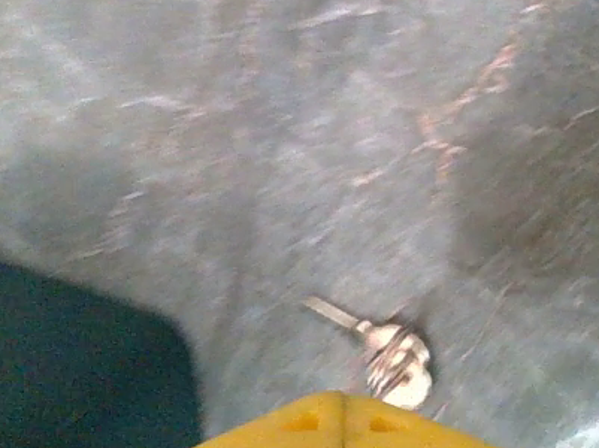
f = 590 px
- camera-to-point at (x=572, y=200) distance: 0.094 m
- distance camera to the key seen at (x=392, y=357): 0.126 m
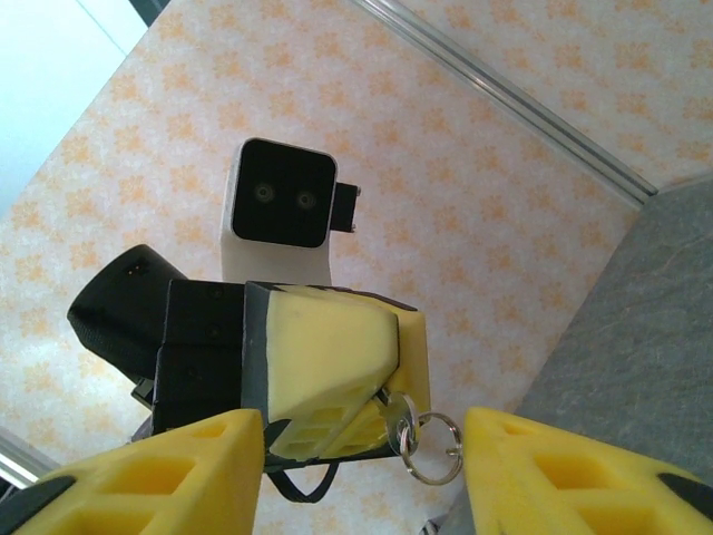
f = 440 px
- camera-to-point at (x=31, y=130) distance: 2.352 m
- distance camera to the point at (x=524, y=192): 0.823 m
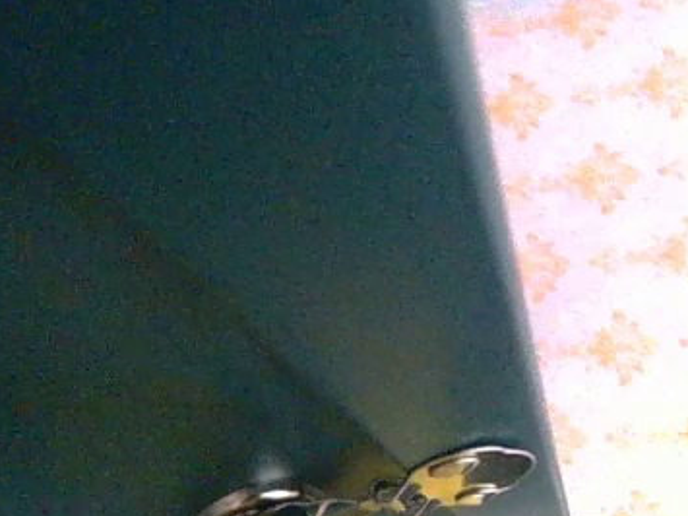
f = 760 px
- camera-to-point at (x=619, y=297) distance: 0.618 m
- distance camera to the point at (x=601, y=264): 0.626 m
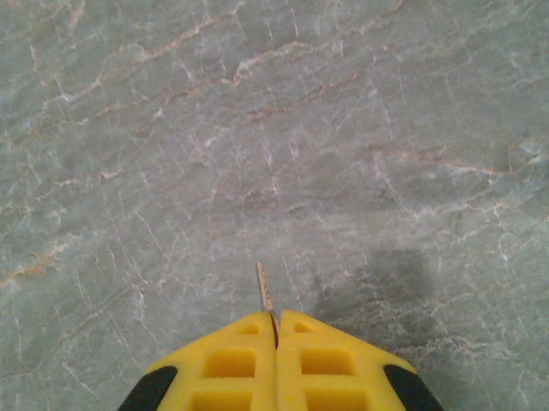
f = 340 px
- camera-to-key seen at (x=265, y=291) distance: 0.142 m
- distance camera to the point at (x=259, y=314): 0.087 m
